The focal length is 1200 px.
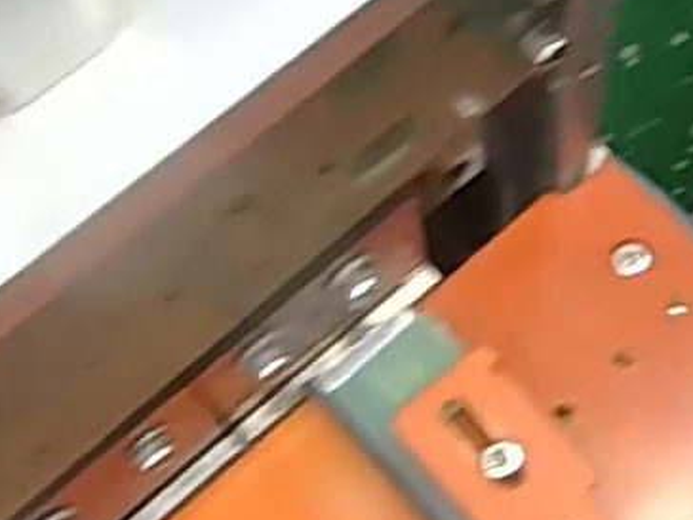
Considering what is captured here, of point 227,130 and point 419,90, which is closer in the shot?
point 227,130

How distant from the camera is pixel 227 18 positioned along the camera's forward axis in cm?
17.3

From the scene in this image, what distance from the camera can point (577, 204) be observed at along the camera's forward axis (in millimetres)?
298

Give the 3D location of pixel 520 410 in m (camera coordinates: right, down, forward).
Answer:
(0.039, 0.034, 0.268)

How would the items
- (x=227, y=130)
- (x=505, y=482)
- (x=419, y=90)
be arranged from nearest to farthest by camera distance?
(x=227, y=130) → (x=419, y=90) → (x=505, y=482)

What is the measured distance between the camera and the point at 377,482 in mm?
278

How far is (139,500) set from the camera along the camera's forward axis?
28.1cm

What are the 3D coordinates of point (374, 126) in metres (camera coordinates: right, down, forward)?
(0.005, -0.024, 0.212)

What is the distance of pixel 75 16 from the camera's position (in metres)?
0.16

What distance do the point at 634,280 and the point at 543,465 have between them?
56mm

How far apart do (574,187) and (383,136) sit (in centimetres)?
9.7

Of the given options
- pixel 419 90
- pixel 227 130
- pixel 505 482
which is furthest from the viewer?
pixel 505 482

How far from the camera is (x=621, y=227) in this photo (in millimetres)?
295

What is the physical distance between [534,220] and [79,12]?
0.518 ft

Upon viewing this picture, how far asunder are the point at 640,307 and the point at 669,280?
1.0 cm

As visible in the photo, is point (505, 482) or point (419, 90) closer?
point (419, 90)

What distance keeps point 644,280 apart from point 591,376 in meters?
0.03

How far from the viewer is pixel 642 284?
29.1 cm

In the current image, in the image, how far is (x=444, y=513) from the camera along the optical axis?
0.868 feet

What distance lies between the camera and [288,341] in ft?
0.86

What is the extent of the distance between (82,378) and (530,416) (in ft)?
0.35

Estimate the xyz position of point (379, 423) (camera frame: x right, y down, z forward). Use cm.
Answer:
(0.8, 3.8, 27.6)
